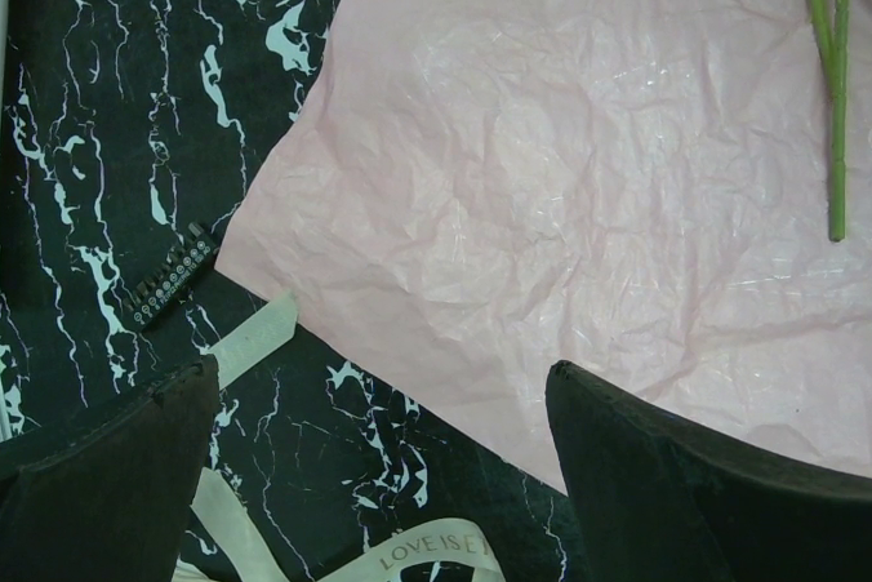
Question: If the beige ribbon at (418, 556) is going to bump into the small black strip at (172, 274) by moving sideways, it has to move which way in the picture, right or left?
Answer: left

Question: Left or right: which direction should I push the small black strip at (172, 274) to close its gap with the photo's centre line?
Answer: right

